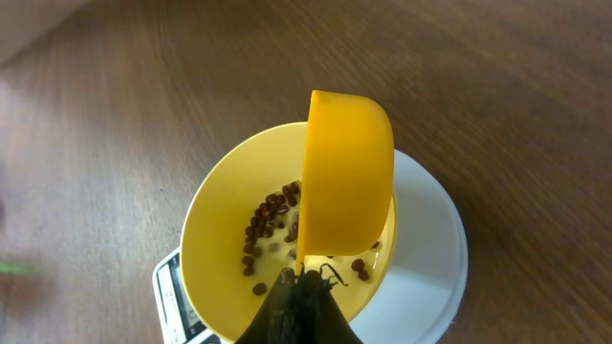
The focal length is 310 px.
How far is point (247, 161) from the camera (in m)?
0.197
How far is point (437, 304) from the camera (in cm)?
15.8
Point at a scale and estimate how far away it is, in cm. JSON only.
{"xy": [415, 300], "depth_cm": 16.1}
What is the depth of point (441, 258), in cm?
16.6
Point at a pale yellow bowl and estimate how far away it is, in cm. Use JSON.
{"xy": [260, 166], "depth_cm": 20.3}
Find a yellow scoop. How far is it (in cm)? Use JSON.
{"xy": [347, 175], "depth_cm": 9.5}
